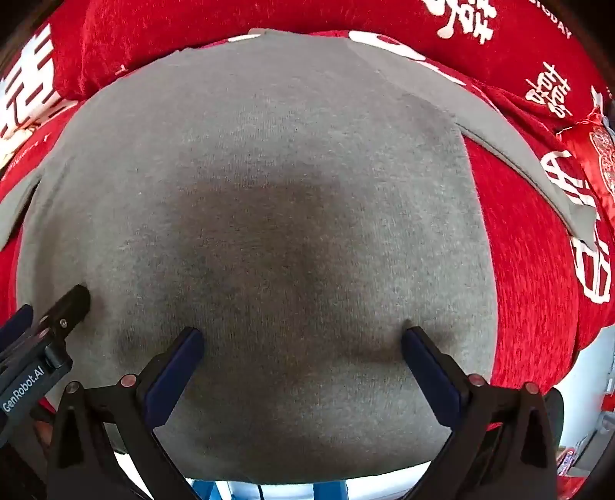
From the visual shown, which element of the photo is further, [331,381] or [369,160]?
[369,160]

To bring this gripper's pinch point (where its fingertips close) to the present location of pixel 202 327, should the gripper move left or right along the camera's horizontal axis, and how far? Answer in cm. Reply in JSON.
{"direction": "left", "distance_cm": 4.7}

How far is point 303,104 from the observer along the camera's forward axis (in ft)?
0.414

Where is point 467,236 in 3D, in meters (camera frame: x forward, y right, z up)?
(0.120, 0.101, 0.016)

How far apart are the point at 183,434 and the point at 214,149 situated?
155mm

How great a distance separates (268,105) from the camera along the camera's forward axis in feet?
0.406

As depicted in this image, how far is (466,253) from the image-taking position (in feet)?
0.386

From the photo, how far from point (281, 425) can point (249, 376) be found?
0.098 ft

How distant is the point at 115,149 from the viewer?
109 mm

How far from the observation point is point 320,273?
0.108m

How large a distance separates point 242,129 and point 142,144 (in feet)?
0.222

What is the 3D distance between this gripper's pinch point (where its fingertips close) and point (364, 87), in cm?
17.2

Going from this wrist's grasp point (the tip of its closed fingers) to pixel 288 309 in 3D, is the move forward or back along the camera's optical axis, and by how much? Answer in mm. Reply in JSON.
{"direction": "back", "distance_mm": 25}

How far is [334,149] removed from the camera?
4.78 inches

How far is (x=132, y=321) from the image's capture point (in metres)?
0.095

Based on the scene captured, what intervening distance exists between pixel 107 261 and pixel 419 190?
18.2 cm

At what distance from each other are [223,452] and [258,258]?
4.08 inches

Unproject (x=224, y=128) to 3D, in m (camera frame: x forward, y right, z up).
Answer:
(0.118, -0.046, 0.079)

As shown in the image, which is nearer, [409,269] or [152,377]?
[152,377]

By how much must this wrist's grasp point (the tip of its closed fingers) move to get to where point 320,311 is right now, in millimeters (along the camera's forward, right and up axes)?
(-24, 7, 15)

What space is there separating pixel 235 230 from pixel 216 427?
0.323 feet

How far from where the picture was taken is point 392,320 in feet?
0.351

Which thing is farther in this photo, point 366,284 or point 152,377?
point 366,284

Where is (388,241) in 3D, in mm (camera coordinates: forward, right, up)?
(114, 43, 10)

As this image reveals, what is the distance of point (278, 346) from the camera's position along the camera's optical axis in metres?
0.101

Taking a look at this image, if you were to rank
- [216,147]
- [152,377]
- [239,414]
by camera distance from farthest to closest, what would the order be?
1. [216,147]
2. [239,414]
3. [152,377]

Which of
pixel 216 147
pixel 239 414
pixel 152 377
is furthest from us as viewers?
pixel 216 147
